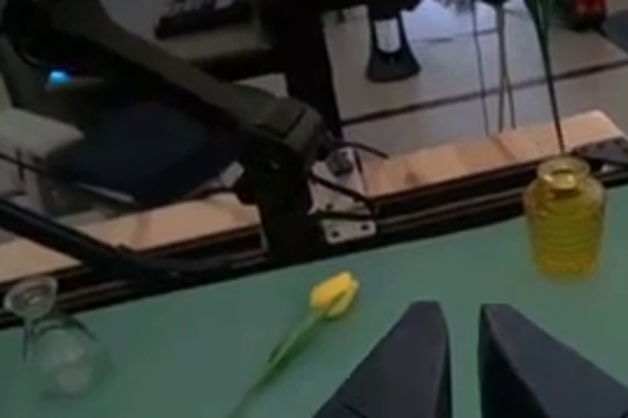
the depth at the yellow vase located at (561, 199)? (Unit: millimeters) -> Approx. 667 millimeters
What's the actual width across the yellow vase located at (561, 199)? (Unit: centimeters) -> Approx. 6.7 centimeters
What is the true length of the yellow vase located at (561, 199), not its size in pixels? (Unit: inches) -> Approx. 4.2 inches
